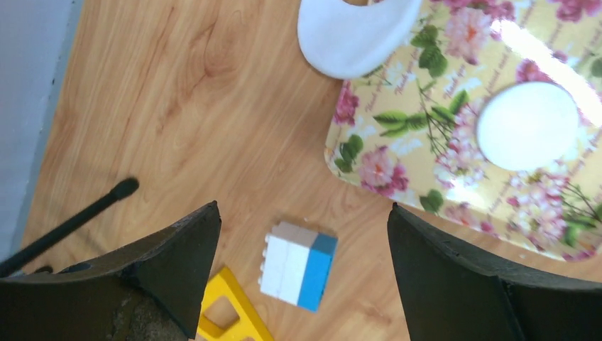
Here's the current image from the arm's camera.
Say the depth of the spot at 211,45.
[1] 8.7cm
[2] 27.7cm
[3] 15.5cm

2

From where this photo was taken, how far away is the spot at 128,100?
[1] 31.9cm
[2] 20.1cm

1

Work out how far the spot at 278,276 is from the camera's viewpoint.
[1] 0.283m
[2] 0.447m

1

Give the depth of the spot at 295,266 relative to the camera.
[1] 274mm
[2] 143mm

1

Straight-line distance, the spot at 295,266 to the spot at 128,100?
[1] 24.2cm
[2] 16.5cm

1

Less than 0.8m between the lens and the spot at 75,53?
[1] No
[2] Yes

2

